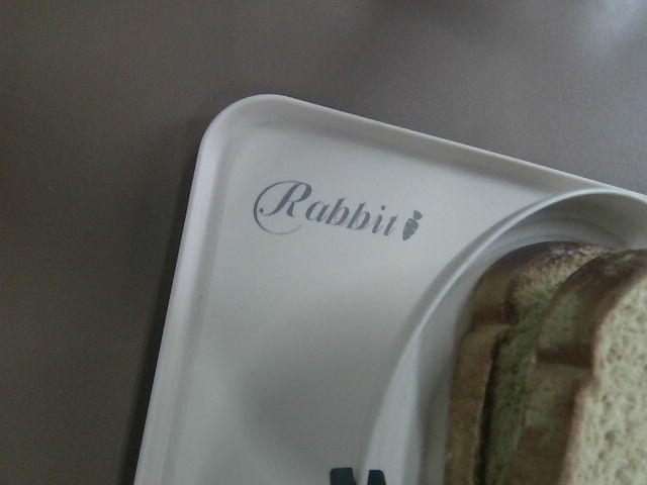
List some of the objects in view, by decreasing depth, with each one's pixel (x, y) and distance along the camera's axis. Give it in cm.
white plastic tray: [329, 262]; 23.5 cm
bread slice: [509, 300]; 16.2 cm
bread slice: [585, 402]; 13.6 cm

